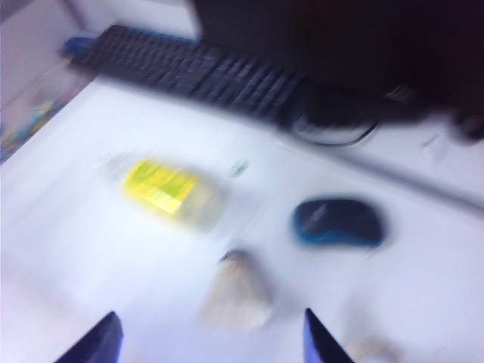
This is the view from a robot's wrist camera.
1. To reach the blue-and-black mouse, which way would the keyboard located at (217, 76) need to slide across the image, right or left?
Right
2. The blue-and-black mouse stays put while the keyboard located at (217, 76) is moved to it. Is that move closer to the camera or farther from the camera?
Closer
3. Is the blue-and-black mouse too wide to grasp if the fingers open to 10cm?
No
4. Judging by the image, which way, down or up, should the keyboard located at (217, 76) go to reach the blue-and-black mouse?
Down
